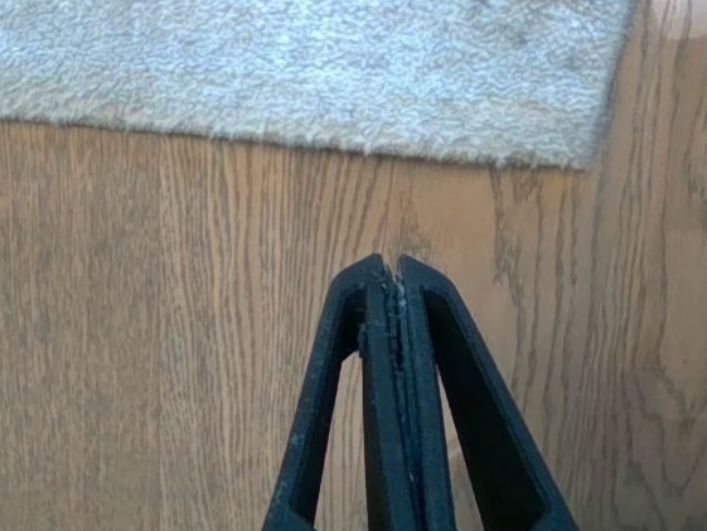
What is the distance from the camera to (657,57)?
1.432 feet

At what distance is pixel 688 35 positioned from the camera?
0.432 m

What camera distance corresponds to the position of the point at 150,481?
524mm

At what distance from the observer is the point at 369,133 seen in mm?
427

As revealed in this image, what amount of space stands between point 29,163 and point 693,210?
1.215 ft

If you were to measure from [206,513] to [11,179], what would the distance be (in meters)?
0.247

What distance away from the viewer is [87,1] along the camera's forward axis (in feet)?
1.364

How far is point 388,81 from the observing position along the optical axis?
42.0 centimetres

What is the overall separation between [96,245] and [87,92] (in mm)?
88

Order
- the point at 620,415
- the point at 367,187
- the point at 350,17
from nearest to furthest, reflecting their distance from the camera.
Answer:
1. the point at 350,17
2. the point at 367,187
3. the point at 620,415

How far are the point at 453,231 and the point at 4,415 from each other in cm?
30.6

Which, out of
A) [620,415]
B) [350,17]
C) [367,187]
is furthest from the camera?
[620,415]

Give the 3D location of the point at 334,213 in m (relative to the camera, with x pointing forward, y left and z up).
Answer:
(0.464, 0.011, 0.028)

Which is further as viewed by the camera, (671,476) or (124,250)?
(671,476)

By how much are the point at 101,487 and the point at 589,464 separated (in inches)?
12.57

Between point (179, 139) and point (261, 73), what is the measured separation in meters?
0.061

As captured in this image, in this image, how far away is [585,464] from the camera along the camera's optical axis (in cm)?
52.0

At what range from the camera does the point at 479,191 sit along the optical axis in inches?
18.14

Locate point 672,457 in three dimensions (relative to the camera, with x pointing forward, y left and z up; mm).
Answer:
(517, -202, -123)

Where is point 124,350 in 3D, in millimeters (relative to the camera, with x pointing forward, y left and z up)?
(492, 140, -52)

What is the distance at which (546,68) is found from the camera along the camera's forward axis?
421 mm

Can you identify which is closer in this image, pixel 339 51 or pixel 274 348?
pixel 339 51

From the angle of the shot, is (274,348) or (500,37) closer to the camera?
(500,37)
